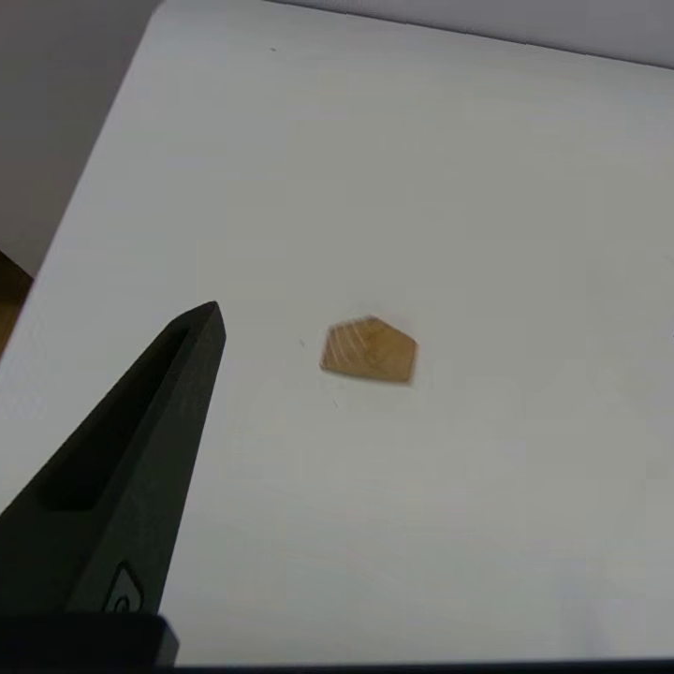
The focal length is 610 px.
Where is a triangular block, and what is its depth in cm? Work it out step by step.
Pixel: (369, 349)
Edge pixels: (326, 339), (417, 357)
Size in pixels = sqrt((417 - 326)^2 + (357 - 339)^2) = 93 px
Real size: about 4.9 cm
Depth = focal length * real size / size in pixels = 610 * 4.9 / 93 = 32.1 cm
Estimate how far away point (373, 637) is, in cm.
27.4
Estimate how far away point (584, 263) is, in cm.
35.0
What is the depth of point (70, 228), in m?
0.335
